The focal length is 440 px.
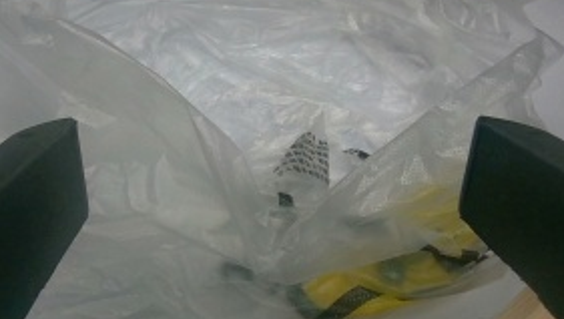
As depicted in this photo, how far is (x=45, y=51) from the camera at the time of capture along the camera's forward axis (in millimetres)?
121

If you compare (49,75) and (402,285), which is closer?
(49,75)

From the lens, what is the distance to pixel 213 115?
0.240m

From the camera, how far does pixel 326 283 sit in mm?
161

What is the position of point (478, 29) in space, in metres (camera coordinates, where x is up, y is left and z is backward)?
(0.083, -0.124, -0.285)

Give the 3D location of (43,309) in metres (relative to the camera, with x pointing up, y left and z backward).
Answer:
(-0.056, 0.088, -0.155)

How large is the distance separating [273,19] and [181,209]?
21.7cm

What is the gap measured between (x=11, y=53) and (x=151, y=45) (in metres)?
0.155

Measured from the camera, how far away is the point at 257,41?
0.299m

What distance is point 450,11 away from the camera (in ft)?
0.975

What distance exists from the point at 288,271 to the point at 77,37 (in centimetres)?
9.2

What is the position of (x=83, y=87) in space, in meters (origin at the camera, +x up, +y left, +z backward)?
(0.021, 0.059, -0.124)

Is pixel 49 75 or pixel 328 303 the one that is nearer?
pixel 49 75

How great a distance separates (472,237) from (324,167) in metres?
0.067

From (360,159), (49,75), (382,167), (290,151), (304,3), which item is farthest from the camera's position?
(304,3)

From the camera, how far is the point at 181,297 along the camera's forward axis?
15.5cm

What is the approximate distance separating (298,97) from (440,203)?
0.394 feet

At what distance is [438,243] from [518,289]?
6.9cm

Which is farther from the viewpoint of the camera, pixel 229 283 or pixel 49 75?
pixel 229 283

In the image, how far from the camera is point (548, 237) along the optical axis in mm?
78

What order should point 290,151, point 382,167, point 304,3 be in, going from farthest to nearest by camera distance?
point 304,3 > point 290,151 > point 382,167

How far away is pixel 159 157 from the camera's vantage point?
13.9 centimetres

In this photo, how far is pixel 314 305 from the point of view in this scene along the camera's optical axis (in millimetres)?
161
